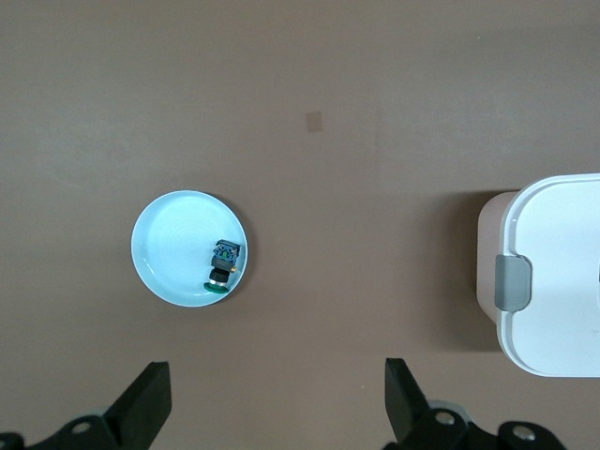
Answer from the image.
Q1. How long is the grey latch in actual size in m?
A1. 0.064 m

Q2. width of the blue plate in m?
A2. 0.184 m

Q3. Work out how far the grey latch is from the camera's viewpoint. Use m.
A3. 0.409 m

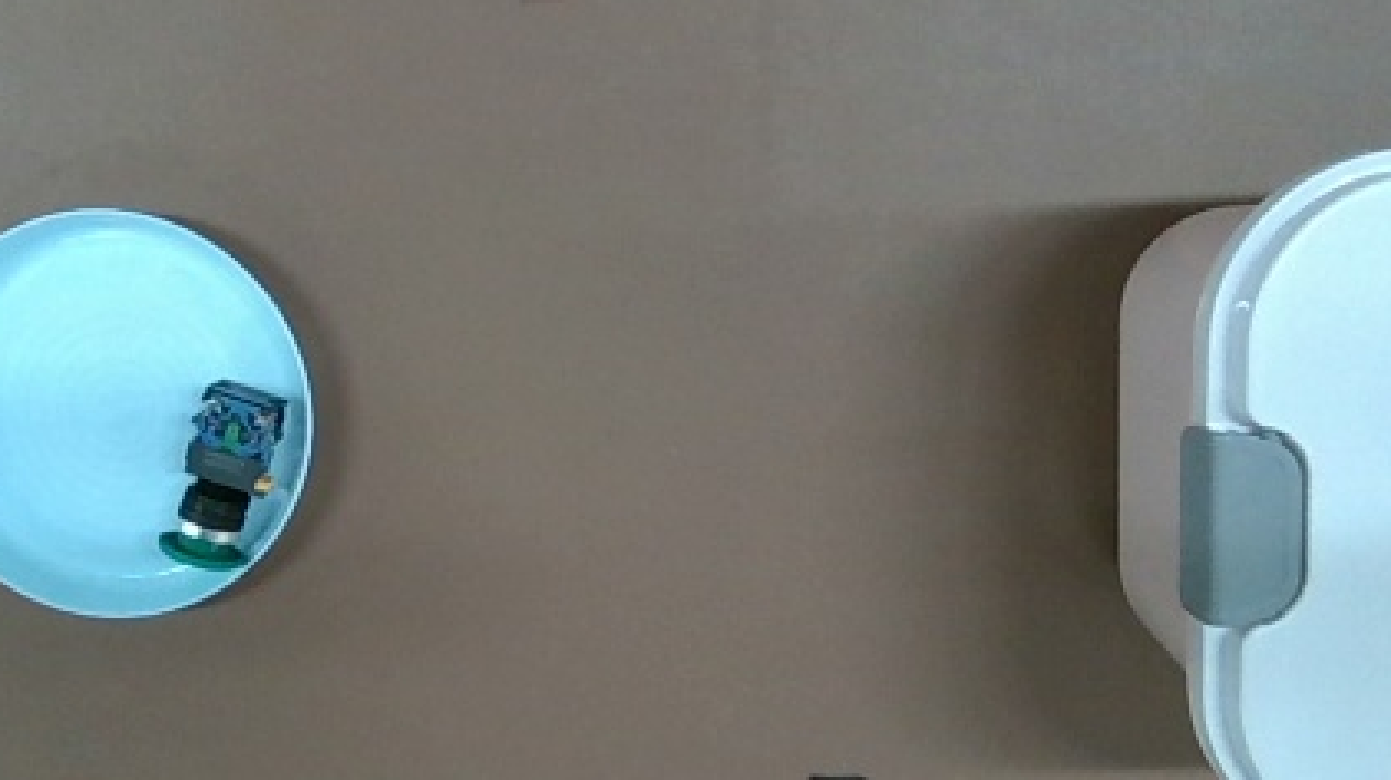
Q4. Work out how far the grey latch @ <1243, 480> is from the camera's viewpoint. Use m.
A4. 0.411 m

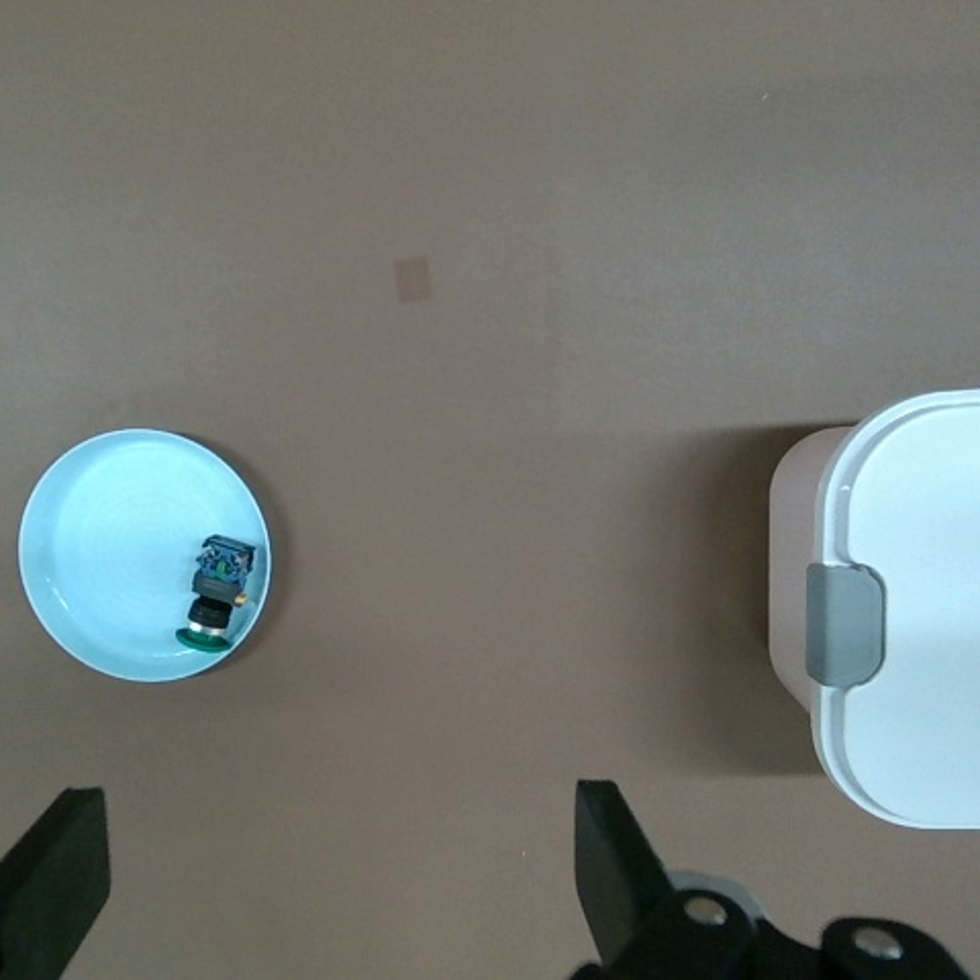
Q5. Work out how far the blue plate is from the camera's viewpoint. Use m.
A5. 0.581 m

